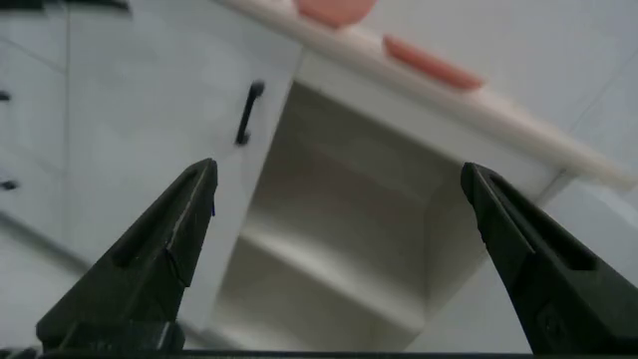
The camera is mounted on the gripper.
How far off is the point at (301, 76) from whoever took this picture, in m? 0.454 m
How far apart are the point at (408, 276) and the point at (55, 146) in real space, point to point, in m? 0.777 m
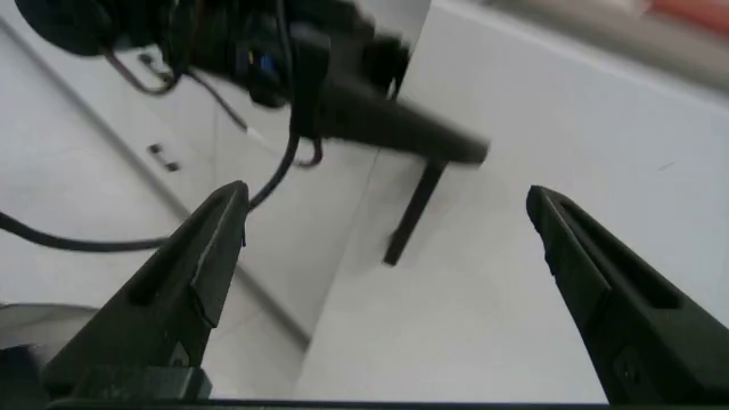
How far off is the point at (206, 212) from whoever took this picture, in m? 0.100 m
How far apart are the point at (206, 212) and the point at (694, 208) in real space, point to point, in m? 0.352 m
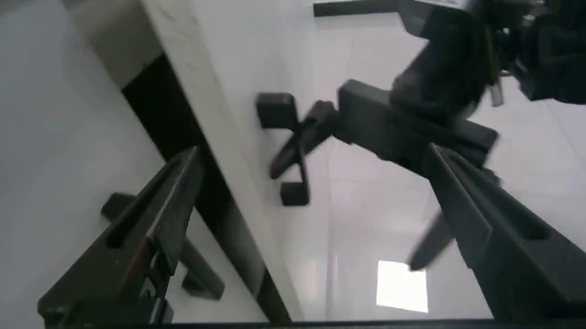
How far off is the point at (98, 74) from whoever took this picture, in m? 0.150 m
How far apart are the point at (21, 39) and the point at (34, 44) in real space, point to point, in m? 0.004 m
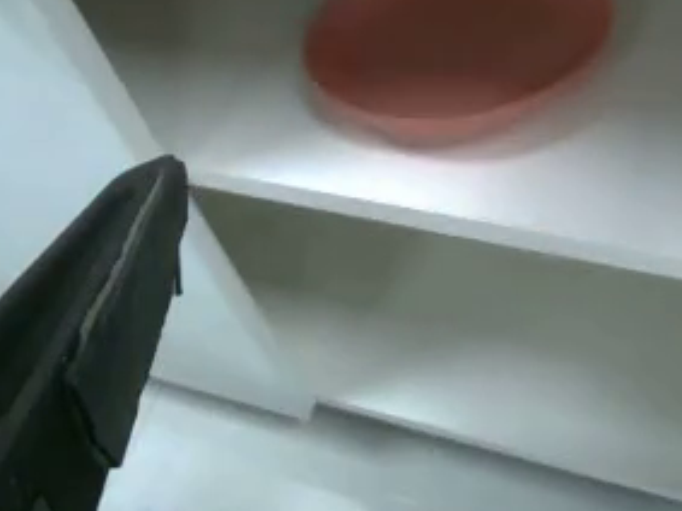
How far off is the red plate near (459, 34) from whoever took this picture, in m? 0.433 m
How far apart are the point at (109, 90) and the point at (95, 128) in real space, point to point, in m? 0.021 m
